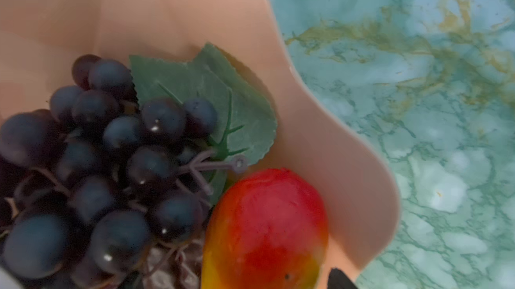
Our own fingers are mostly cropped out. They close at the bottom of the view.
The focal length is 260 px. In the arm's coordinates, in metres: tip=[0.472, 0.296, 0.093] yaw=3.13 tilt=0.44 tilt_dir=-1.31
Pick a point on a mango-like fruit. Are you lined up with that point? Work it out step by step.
Mango-like fruit: pixel (266, 235)
Where the gripper would land: (231, 284)
Gap right in the image ≈ 0.012 m
Gap up in the image ≈ 0.018 m
Image right, in the arm's axes = (cos(yaw), sin(yaw)) = (cos(3.13), sin(3.13)) = (-1.000, 0.012)
Image up, in the arm's axes = (-sin(yaw), cos(yaw)) = (-0.012, -1.000)
Move = gap right × image right + gap up × image up = 0.012 × (-1.000, 0.012) + 0.018 × (-0.012, -1.000) = (-0.012, -0.018) m
Target = tip + move = (0.472, 0.296) + (-0.012, -0.018) = (0.460, 0.278) m
Distance to move = √((-0.012)² + (-0.018)²) = 0.022 m
Lined up (within 0.02 m)? 0.022 ≥ 0.02, so no
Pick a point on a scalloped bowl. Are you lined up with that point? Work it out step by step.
Scalloped bowl: pixel (58, 7)
Where the gripper would land: (231, 284)
Gap right in the image ≈ -0.086 m
Gap up in the image ≈ 0.107 m
Image right, in the arm's axes = (cos(yaw), sin(yaw)) = (cos(3.13), sin(3.13)) = (-1.000, 0.012)
Image up, in the arm's axes = (-sin(yaw), cos(yaw)) = (-0.012, -1.000)
Move = gap right × image right + gap up × image up = -0.086 × (-1.000, 0.012) + 0.107 × (-0.012, -1.000) = (0.085, -0.108) m
Target = tip + move = (0.472, 0.296) + (0.085, -0.108) = (0.557, 0.188) m
Distance to move = √(0.085² + (-0.108)²) = 0.137 m
Lined up (within 0.02 m)? 0.137 ≥ 0.02, so no
